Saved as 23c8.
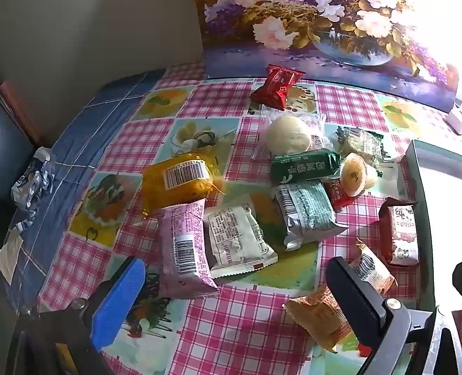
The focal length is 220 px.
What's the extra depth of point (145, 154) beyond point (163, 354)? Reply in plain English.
17.1 centimeters farther.
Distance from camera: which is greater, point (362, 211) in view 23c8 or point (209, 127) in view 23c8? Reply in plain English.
Probably point (209, 127) in view 23c8.
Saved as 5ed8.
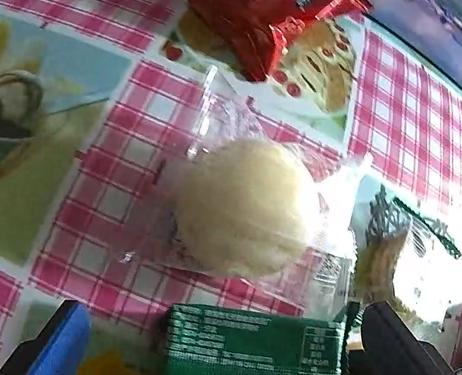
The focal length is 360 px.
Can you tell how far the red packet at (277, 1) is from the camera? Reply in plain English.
I'd estimate 16.6 centimeters.
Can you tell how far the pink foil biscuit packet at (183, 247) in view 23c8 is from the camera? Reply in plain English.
Looks like 18.9 centimeters.
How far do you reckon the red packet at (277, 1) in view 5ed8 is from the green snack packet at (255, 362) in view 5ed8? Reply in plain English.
~16.9 centimeters
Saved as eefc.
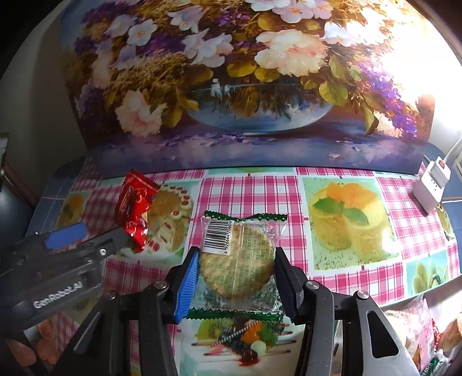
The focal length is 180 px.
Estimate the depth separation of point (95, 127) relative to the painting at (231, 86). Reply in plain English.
Roughly 4.4 centimeters farther from the camera.
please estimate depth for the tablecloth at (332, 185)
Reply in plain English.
The camera is 19.8 centimeters from the tablecloth at (332, 185).
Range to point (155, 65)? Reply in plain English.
I'd say 14.8 centimeters.
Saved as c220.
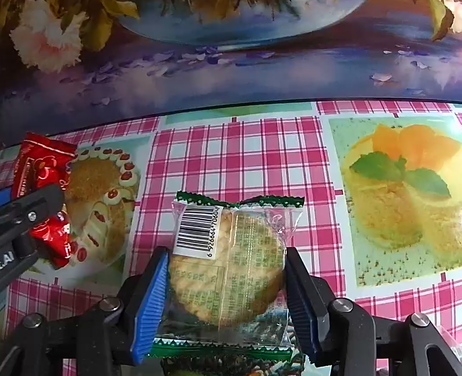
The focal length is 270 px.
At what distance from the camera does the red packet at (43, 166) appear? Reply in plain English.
14.1 centimeters from the camera.
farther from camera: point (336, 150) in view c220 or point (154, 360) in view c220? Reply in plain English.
I'd go with point (336, 150) in view c220.
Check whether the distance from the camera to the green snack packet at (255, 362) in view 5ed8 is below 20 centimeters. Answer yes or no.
Yes.
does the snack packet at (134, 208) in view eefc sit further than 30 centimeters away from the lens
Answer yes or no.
No.
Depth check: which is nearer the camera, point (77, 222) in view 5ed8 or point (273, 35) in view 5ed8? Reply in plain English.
Point (77, 222) in view 5ed8 is closest.
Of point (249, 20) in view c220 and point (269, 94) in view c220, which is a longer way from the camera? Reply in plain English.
That's point (269, 94) in view c220.
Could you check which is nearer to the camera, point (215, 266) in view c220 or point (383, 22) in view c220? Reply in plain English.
Going with point (215, 266) in view c220.
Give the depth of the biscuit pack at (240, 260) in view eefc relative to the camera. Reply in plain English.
Roughly 10.3 centimeters.
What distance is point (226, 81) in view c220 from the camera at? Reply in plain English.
Close to 18.6 centimeters.
